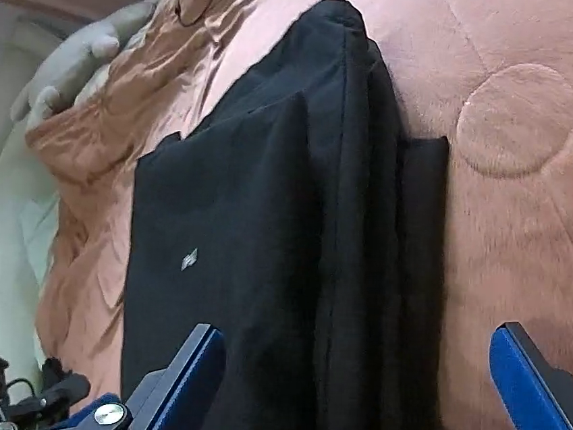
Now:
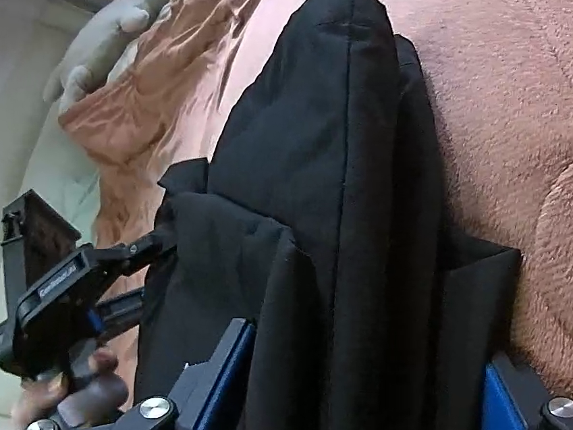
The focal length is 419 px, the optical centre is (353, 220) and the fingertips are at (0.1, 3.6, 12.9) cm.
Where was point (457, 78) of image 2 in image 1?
[408, 61]
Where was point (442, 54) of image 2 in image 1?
[398, 50]
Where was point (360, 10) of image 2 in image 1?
[349, 13]
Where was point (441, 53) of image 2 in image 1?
[398, 49]
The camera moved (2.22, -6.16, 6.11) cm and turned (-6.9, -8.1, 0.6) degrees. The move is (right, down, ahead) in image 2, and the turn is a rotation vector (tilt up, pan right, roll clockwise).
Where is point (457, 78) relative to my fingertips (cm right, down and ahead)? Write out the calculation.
Match in image 1: (408, 61)
Lens distortion: too large to triangulate
Depth by eye: about 12.9 cm
Right of the camera: about 3.4 cm
Down from the camera: about -4.7 cm
Offset = (right, down, depth) - fingertips = (3.4, -4.7, 12.9) - (0.1, 3.6, 12.9) = (3.3, -8.3, 0.0) cm
Between the fingers? no
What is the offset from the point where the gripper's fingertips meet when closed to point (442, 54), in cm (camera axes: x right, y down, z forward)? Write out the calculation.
Match in image 1: (398, 50)
Lens distortion: too large to triangulate
Depth by eye: about 13.9 cm
Right of the camera: about 3.2 cm
Down from the camera: about -5.9 cm
Offset = (right, down, depth) - fingertips = (3.2, -5.9, 13.9) - (0.1, 3.6, 12.9) = (3.1, -9.5, 1.0) cm
Between the fingers? no
